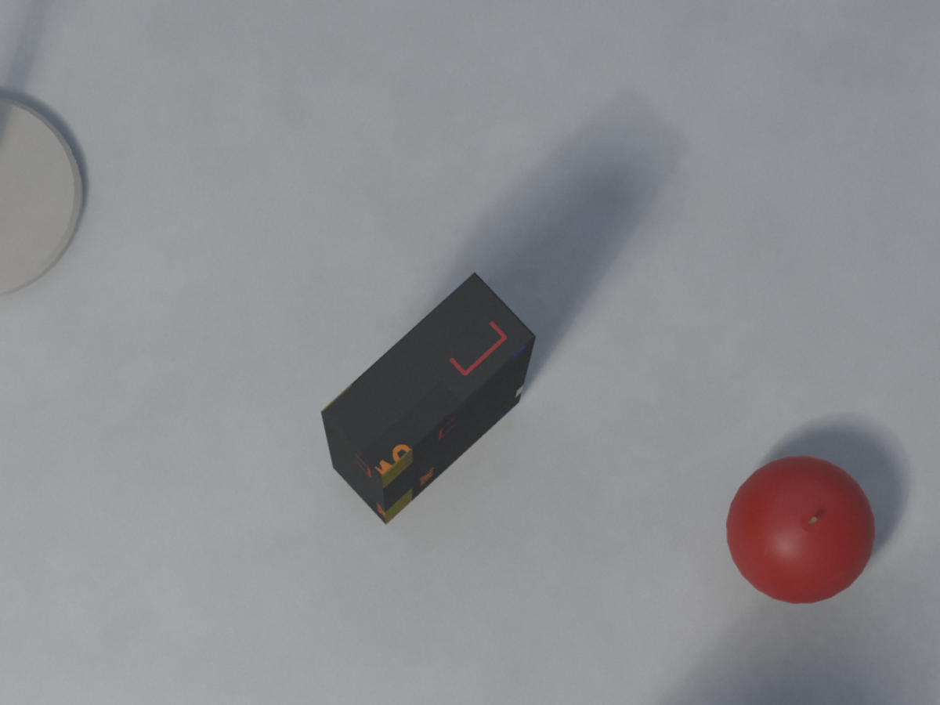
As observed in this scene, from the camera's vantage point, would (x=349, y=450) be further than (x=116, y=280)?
No

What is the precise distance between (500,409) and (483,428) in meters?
0.016

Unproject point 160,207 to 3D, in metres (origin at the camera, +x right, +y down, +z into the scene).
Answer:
(-0.160, -0.075, 1.323)

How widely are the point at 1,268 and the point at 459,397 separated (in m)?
0.299

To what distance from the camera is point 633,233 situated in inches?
52.22

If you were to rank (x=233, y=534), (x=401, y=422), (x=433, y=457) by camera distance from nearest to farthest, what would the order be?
(x=401, y=422) → (x=433, y=457) → (x=233, y=534)

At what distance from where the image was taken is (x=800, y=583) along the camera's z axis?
48.80 inches

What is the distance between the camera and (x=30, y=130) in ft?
4.313

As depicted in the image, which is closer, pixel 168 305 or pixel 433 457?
pixel 433 457

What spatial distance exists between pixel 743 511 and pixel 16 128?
0.419 metres

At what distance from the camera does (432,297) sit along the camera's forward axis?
131.8cm

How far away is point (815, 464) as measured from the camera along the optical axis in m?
1.253

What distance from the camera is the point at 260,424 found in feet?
4.278

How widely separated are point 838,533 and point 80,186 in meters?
0.423

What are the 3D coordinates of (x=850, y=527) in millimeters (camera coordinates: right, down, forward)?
(184, 85, 1238)

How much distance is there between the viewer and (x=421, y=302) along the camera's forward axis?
131.7 centimetres

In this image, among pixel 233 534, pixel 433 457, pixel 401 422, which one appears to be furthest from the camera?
pixel 233 534

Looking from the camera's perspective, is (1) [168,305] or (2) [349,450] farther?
(1) [168,305]

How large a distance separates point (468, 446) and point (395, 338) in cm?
6.9

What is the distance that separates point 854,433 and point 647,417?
4.18 inches

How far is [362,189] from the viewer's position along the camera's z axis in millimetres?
1327

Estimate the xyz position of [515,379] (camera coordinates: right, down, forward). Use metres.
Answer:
(0.021, 0.013, 1.207)

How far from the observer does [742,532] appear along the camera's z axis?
124.7 centimetres
